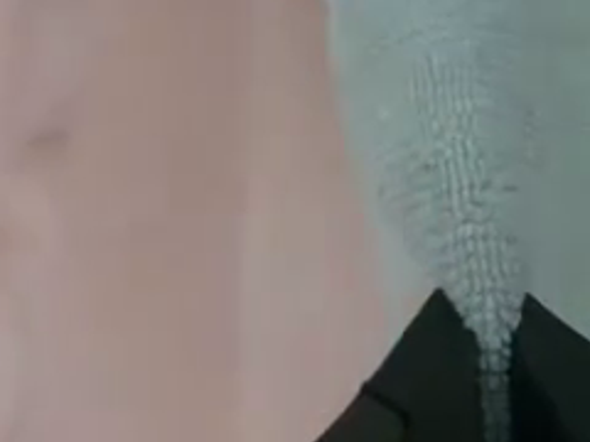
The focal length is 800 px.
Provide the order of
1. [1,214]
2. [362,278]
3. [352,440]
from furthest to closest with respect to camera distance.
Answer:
[1,214] > [362,278] > [352,440]

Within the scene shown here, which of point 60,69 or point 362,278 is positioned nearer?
point 362,278

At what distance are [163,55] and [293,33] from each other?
35 mm

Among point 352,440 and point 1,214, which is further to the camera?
point 1,214

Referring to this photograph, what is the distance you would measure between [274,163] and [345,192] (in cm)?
2.0

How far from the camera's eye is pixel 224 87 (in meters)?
0.21

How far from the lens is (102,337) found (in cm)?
20.3

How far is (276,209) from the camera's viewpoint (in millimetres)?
198

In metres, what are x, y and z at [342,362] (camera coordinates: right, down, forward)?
(0.012, 0.033, 0.187)

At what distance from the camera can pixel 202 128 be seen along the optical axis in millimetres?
207

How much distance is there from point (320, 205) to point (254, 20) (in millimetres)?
52

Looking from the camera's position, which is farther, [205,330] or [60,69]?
[60,69]

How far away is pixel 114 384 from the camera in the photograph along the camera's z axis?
200mm

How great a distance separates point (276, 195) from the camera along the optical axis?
0.20 meters

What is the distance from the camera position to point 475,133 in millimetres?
119

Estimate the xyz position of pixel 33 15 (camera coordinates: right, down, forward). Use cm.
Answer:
(-7.0, -5.6, 22.4)

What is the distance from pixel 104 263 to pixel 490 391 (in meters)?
0.14

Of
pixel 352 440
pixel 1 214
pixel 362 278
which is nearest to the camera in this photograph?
pixel 352 440

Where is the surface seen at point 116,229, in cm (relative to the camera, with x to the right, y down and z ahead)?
(-4.4, 0.2, 20.8)

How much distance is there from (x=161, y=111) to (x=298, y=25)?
0.04 meters

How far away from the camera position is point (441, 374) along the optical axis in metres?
0.08

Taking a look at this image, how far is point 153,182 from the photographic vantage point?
0.680 ft

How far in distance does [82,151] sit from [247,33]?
52mm
